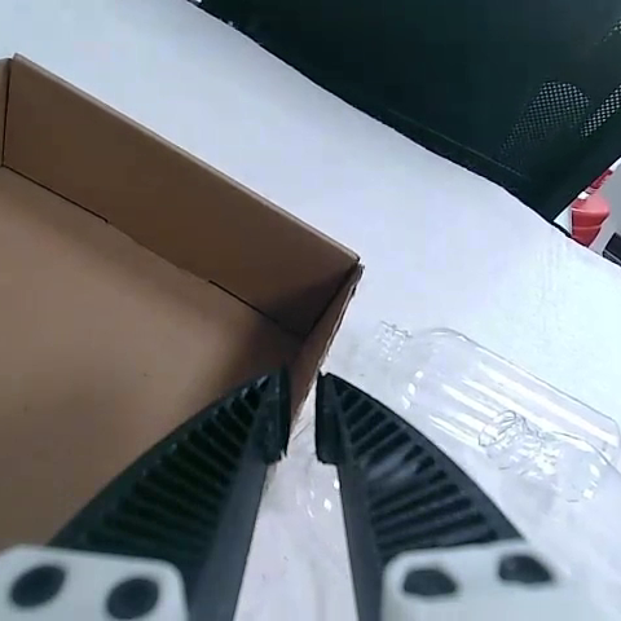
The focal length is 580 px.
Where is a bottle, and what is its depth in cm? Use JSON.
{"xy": [536, 432], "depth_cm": 30.1}
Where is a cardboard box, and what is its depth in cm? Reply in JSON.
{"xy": [98, 283], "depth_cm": 23.7}
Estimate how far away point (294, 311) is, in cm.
25.7
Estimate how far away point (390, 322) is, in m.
0.305
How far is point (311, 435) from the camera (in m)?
0.243
